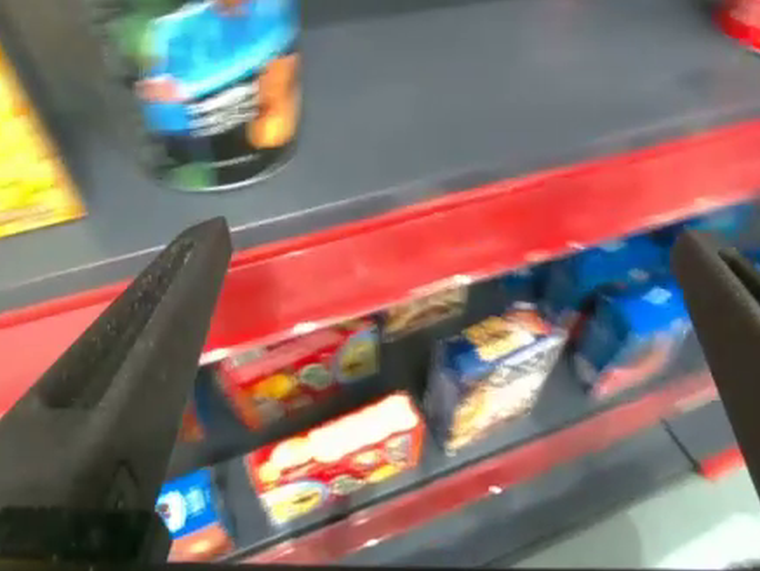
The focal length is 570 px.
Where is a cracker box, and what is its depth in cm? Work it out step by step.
Position in the image: (353, 451)
Opposite edges: (257, 492), (422, 425)
Apparent size = sqrt((422 - 257)^2 + (492 - 425)^2) = 178 px
True size ≈ 14.4 cm
Depth = focal length * true size / apparent size = 570 * 14.4 / 178 = 46.1 cm
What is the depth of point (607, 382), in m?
0.60
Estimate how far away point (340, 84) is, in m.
0.27
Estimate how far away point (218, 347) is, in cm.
22.5
